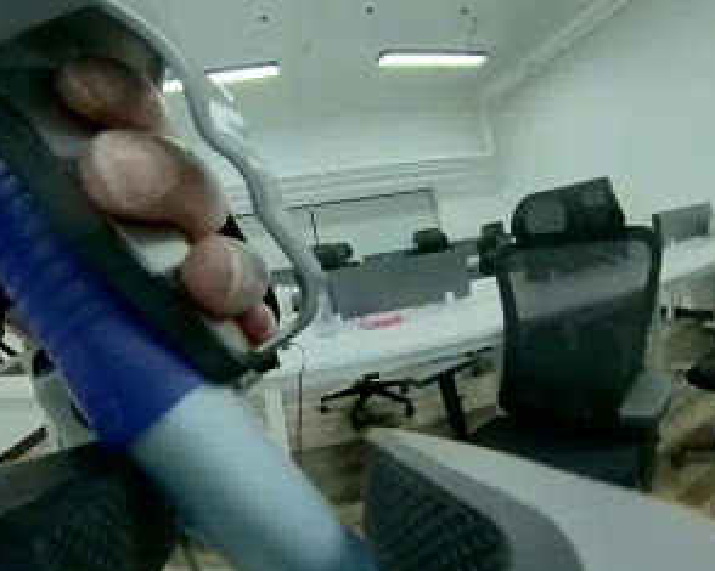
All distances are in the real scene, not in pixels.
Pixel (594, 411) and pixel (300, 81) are 4.7 m apart.
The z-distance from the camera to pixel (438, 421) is 2.6 m.
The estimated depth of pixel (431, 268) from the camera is 2.0 m.
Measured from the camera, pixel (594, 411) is 1.2 m away.
